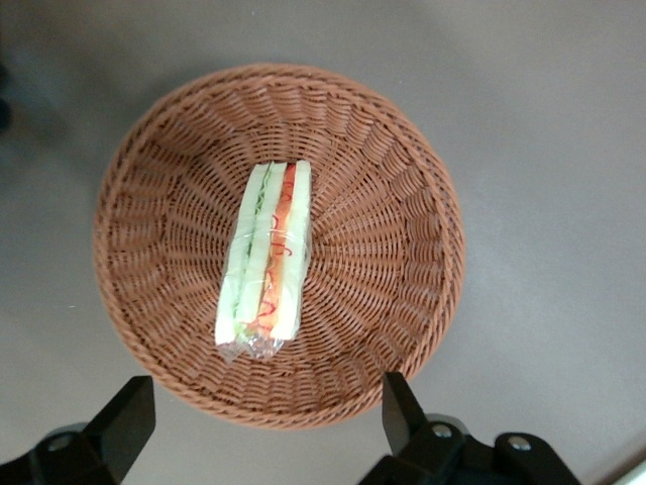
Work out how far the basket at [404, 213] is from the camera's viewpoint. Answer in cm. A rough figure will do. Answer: 34 cm.
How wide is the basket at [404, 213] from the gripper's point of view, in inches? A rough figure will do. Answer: 11 in.
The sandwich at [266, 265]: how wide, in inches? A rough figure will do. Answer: 2 in.
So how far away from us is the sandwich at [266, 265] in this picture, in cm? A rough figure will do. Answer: 26 cm.
